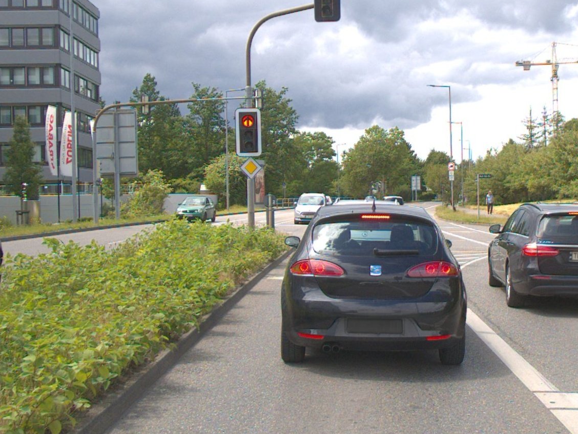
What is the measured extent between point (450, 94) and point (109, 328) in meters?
63.2

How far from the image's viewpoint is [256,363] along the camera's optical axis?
7.88m

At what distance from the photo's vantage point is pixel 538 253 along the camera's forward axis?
10.7 metres

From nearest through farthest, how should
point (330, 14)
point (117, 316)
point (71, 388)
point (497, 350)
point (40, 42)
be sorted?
point (71, 388) → point (117, 316) → point (497, 350) → point (330, 14) → point (40, 42)

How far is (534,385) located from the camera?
691 cm

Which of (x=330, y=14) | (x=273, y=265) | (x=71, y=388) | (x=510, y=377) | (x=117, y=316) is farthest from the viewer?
(x=330, y=14)

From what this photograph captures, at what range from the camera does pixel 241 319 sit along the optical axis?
10496 mm

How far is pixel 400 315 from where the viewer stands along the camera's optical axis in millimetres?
7098

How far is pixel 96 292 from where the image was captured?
28.6 feet

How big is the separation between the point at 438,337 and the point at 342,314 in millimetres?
875

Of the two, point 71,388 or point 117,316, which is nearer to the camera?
point 71,388

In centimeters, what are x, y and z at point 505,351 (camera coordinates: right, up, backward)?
(220, -130, -831)

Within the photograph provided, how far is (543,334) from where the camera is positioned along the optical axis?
9.43 metres

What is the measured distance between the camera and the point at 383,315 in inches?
279

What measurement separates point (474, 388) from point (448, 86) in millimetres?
63358

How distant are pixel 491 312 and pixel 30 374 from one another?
7.02 metres

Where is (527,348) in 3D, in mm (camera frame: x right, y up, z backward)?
(2499, -1317, -8556)

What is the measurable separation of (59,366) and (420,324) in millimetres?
3003

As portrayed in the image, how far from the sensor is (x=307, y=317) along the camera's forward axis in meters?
7.20

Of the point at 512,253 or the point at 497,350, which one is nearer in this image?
the point at 497,350

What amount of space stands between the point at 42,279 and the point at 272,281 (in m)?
6.38

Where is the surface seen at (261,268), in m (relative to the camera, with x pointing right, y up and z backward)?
(-0.53, -0.96, -16.41)
